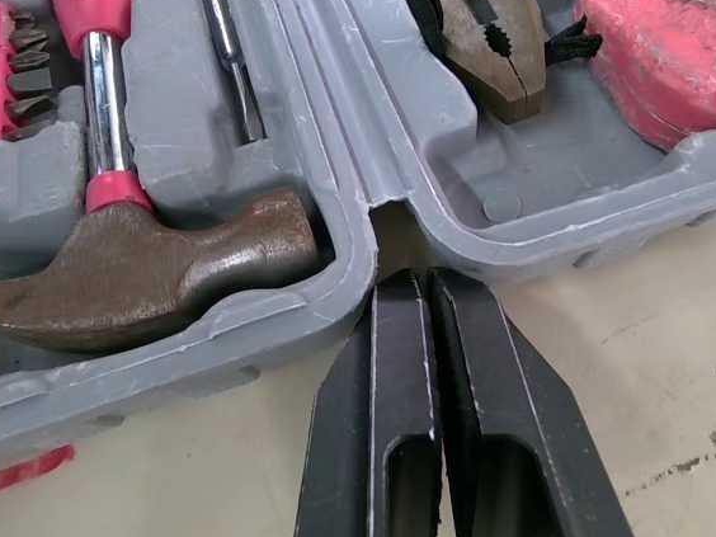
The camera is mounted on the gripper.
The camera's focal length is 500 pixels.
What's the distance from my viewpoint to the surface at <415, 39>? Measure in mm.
Approx. 109 mm.
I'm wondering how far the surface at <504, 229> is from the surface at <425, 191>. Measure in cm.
Approx. 1.6 cm.
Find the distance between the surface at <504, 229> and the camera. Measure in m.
Approx. 0.086 m.
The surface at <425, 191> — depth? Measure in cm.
Approx. 9.0 cm.
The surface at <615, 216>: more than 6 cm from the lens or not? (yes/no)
Yes.
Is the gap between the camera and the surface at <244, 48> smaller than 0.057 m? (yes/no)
No.
